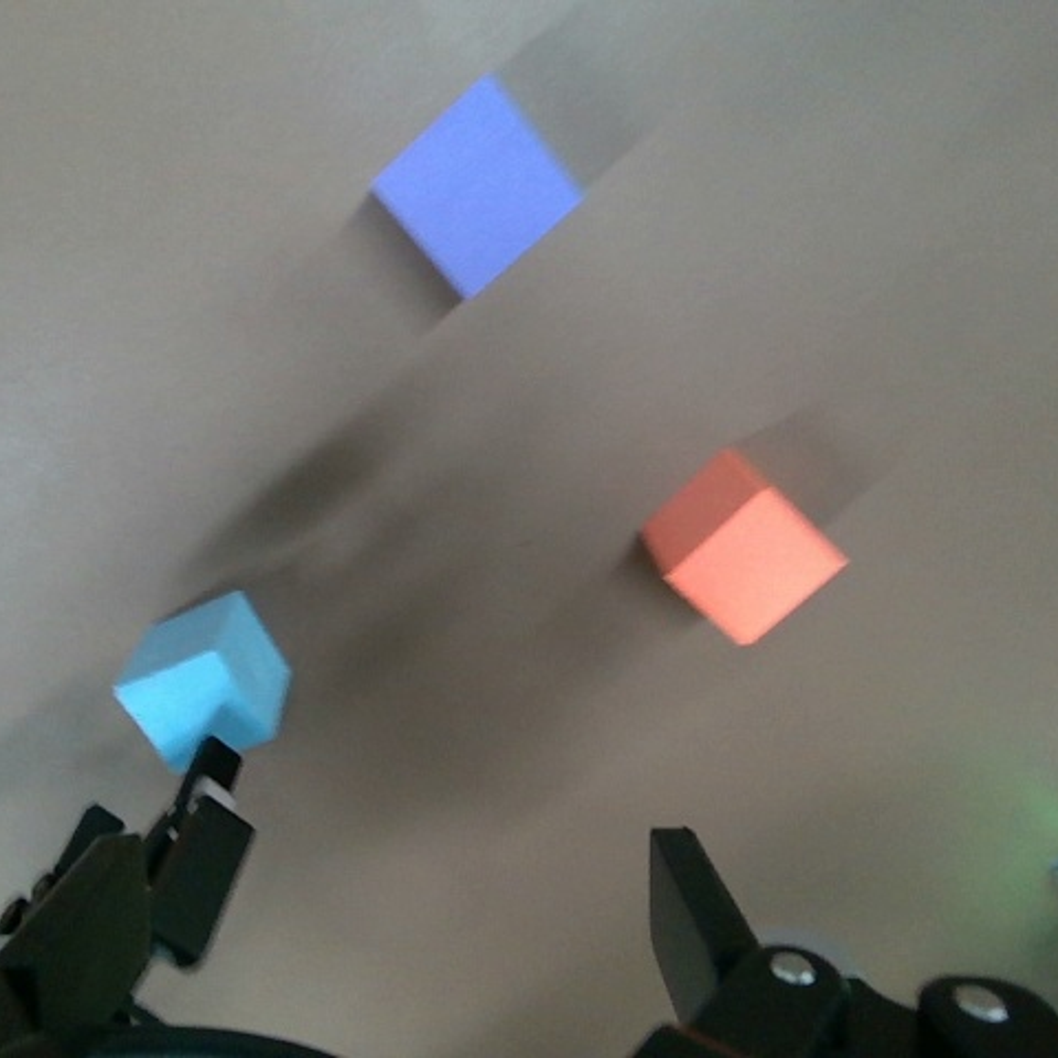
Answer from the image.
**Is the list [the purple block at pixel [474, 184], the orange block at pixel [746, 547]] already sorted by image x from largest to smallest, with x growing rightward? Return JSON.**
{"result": "no"}

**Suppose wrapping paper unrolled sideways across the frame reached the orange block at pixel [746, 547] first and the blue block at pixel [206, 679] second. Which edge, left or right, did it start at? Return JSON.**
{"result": "right"}

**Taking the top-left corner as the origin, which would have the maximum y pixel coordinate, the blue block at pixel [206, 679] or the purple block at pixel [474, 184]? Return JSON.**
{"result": "the blue block"}

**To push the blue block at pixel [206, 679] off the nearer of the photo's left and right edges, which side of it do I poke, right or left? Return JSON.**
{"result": "right"}

